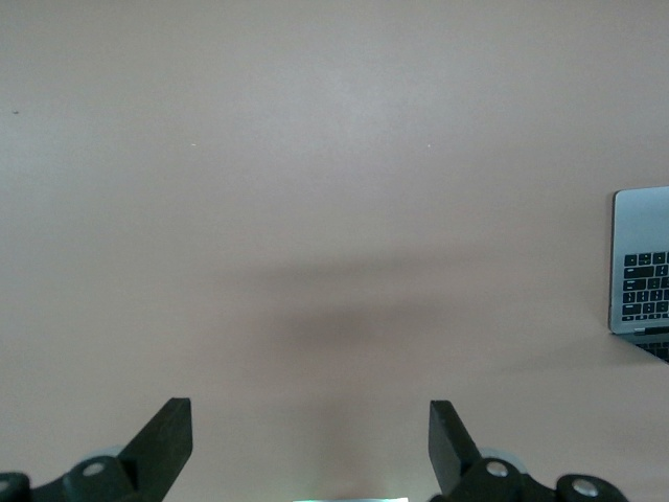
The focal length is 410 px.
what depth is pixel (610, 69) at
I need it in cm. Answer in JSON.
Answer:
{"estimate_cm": 52.7}
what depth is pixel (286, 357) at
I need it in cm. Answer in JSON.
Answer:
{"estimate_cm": 62.8}
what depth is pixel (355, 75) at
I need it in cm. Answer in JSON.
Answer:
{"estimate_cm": 54.3}
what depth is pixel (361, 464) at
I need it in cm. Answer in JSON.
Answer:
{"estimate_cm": 66.0}
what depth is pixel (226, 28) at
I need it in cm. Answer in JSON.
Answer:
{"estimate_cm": 53.8}
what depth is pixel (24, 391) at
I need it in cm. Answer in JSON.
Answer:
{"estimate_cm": 66.2}
